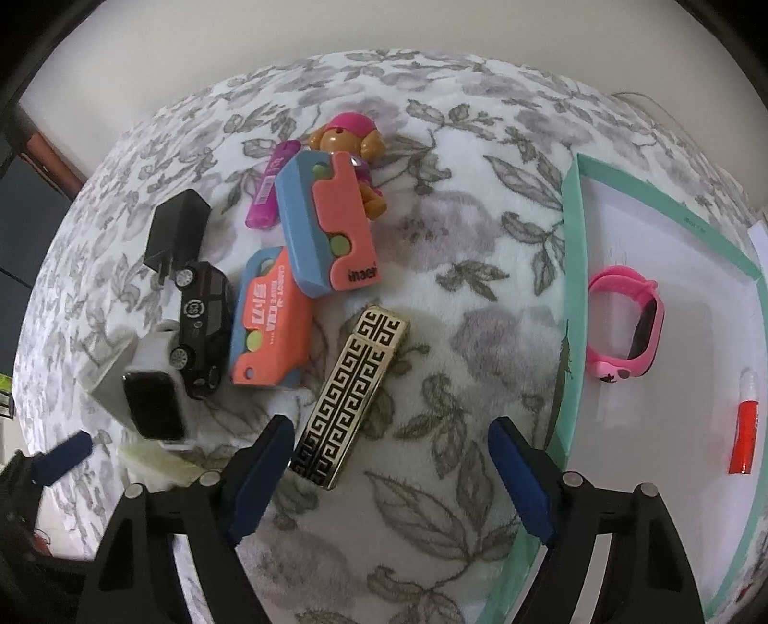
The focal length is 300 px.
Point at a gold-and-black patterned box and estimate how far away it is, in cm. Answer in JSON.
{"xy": [353, 396], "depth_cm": 11.7}
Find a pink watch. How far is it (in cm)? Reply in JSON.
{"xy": [629, 331], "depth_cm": 11.9}
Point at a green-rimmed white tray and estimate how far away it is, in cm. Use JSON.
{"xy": [576, 269], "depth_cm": 11.4}
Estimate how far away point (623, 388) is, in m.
0.11
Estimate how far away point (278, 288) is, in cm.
12.7
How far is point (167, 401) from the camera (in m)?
0.10
